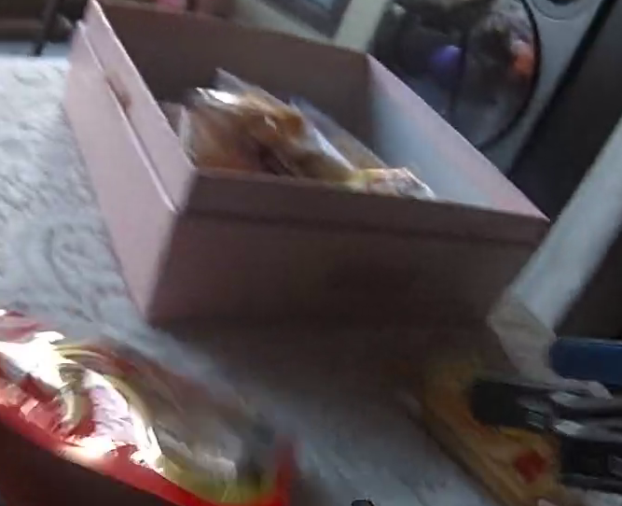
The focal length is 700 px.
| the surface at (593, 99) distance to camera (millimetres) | 1474 |
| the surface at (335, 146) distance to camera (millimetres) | 393 |
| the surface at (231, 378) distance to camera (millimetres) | 258 |
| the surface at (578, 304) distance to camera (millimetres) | 1053 |
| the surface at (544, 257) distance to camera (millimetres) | 1075 |
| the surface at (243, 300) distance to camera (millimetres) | 278 |
